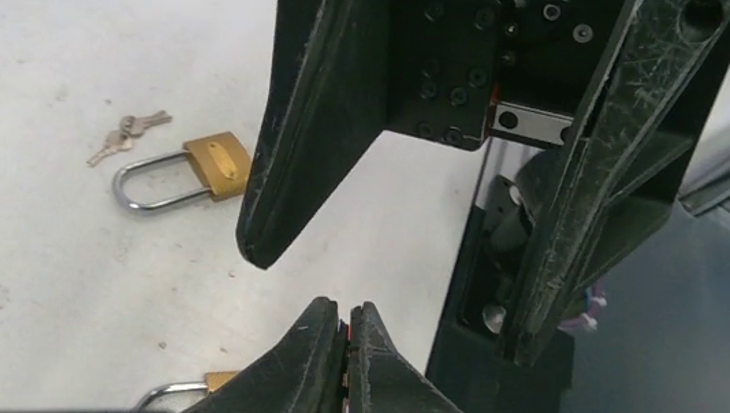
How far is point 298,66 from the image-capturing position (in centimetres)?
15.2

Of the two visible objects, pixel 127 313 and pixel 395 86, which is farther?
pixel 127 313

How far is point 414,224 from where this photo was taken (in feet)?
1.867

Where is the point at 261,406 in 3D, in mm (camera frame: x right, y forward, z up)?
(-14, 79, -27)

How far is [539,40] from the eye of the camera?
0.174m

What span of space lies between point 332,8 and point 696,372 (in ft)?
2.085

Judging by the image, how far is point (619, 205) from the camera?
163 mm

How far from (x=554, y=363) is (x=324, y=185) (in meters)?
0.447

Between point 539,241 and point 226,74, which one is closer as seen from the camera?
point 539,241

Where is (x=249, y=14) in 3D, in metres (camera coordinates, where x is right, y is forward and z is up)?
(-0.122, 0.640, 0.202)

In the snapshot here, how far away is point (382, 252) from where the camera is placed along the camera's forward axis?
0.534m

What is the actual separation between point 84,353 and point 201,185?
0.547 feet

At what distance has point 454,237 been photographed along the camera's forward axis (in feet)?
1.908

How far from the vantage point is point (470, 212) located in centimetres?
61.1

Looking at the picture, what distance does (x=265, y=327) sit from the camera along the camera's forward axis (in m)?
0.447

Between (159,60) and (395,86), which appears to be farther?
(159,60)

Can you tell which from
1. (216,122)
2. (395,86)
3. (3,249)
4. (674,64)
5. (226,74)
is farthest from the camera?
(226,74)

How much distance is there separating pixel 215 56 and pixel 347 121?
45.0cm

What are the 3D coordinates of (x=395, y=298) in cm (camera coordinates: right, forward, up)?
(2.7, 51.2, -8.1)

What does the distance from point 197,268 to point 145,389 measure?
0.100 metres

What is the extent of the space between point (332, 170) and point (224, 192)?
331 mm

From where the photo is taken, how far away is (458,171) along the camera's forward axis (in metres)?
0.637

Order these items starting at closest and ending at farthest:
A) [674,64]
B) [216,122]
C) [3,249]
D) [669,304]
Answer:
1. [674,64]
2. [3,249]
3. [216,122]
4. [669,304]
